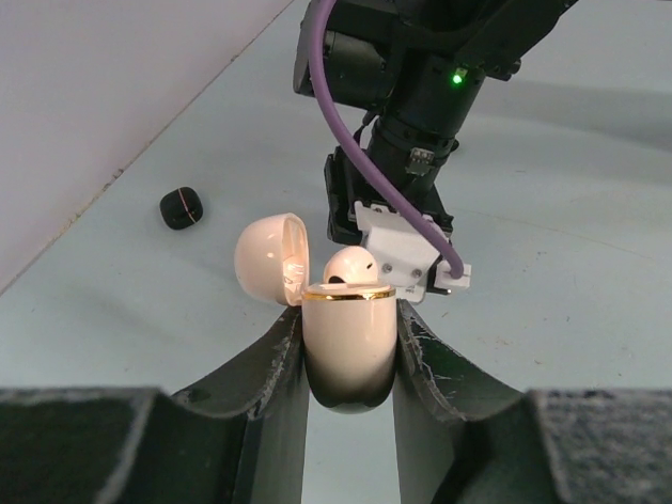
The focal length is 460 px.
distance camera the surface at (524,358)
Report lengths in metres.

0.367 m

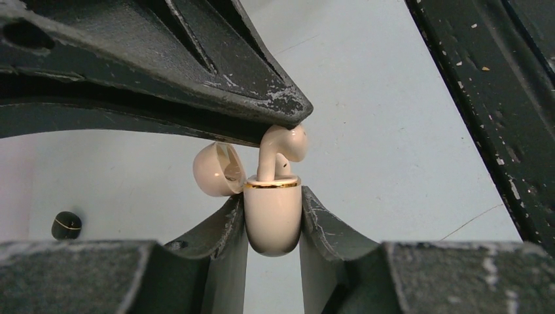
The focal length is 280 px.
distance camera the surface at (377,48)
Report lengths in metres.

0.299 m

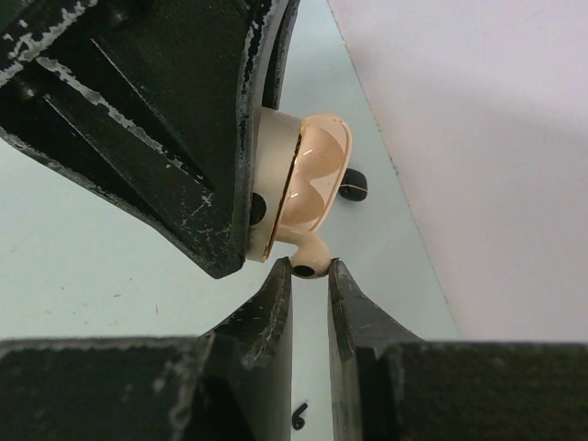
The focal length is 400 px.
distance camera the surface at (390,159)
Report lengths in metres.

0.679 m

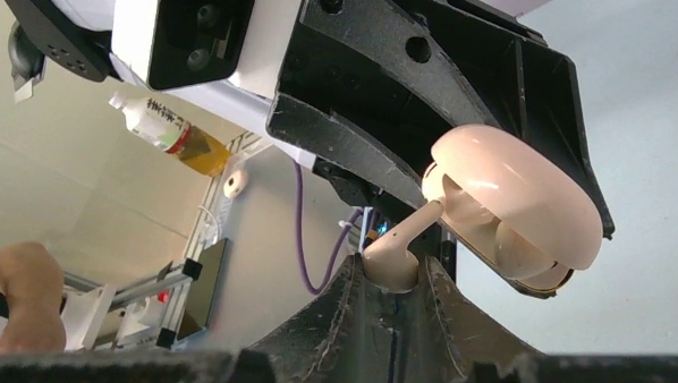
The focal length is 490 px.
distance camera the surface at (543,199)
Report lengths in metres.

0.115 m

